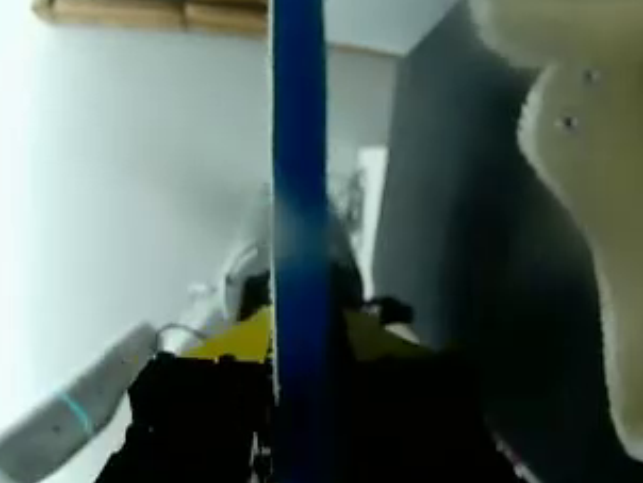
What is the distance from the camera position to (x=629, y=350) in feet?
0.450

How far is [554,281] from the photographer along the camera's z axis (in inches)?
10.44

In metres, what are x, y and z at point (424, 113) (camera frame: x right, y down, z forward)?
(0.131, -0.157, 0.541)

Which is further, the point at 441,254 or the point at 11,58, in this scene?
the point at 11,58

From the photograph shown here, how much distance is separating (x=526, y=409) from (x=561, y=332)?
6.3 centimetres

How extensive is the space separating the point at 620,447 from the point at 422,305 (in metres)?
0.325

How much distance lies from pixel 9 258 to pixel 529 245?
177.6 cm

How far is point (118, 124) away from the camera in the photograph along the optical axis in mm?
1410

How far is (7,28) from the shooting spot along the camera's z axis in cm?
129.5

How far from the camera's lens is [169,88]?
4.604 feet

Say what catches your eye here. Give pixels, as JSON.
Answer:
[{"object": "insole", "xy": [290, 184]}]

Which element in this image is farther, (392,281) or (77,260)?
(77,260)

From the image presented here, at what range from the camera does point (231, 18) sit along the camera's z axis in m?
1.261

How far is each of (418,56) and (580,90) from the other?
0.486m

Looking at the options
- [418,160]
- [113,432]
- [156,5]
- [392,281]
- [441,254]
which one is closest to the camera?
[441,254]

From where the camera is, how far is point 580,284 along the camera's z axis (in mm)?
239

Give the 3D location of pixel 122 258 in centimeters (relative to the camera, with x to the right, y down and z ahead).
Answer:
(-69.9, 8.1, 149.7)

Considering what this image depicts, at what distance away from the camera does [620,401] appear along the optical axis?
0.138 m
